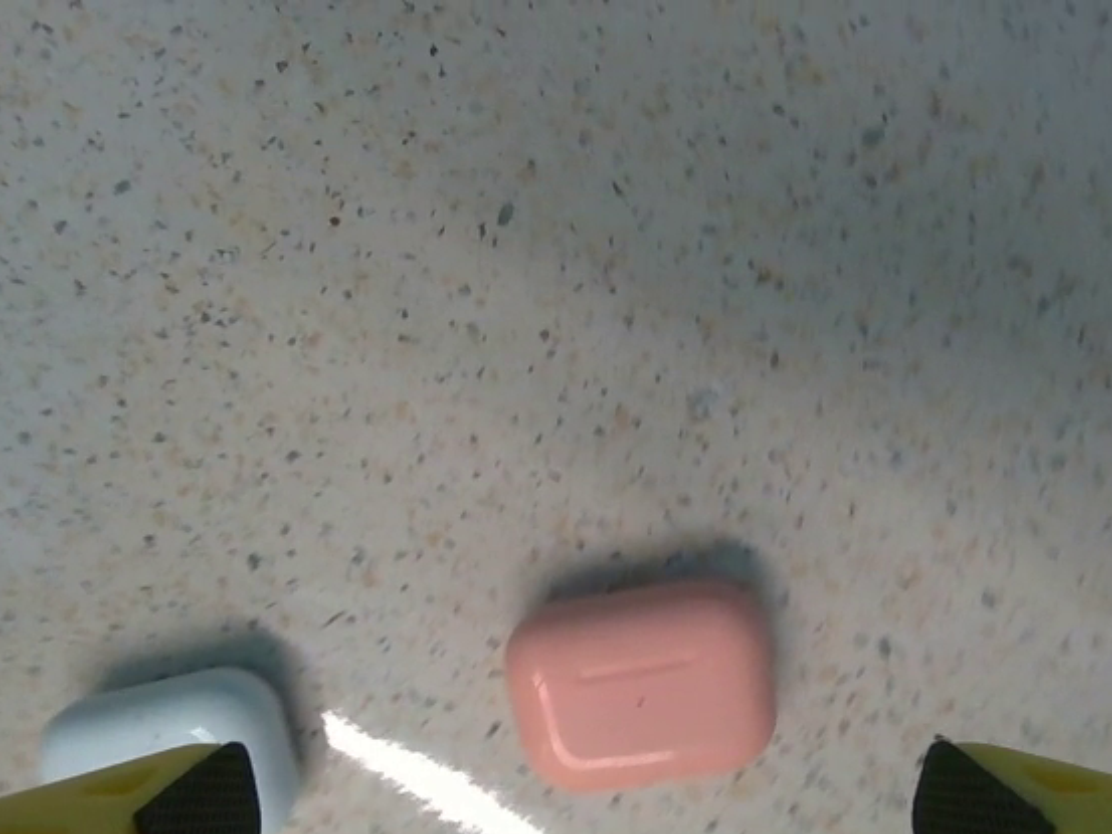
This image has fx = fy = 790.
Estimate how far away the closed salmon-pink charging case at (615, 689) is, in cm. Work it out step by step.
True span ~ 5.9 cm
Edge pixels: (513, 705), (773, 666)
Span in pixels = sqrt((773 - 513)**2 + (705 - 666)**2) = 263 px
Distance = focal length * true span / span in pixels = 790 * 5.9 / 263 = 17.7 cm
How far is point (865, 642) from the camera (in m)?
0.187
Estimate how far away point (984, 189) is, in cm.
17.6
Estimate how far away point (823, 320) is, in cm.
18.1
